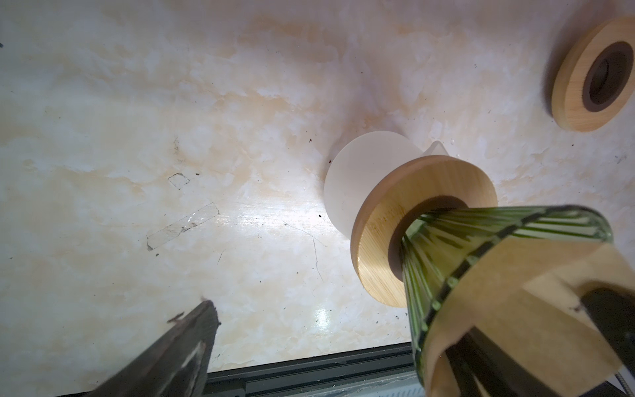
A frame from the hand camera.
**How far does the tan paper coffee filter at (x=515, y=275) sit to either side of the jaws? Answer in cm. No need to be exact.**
Just about 6 cm to the right.

